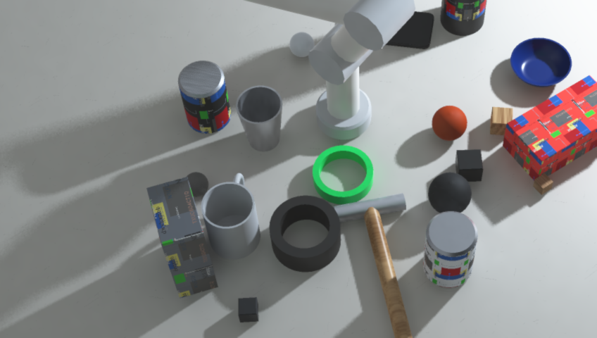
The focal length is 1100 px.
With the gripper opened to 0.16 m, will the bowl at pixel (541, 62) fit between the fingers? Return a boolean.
true
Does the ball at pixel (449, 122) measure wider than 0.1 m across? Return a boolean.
false
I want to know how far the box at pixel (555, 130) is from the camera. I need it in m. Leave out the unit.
1.70
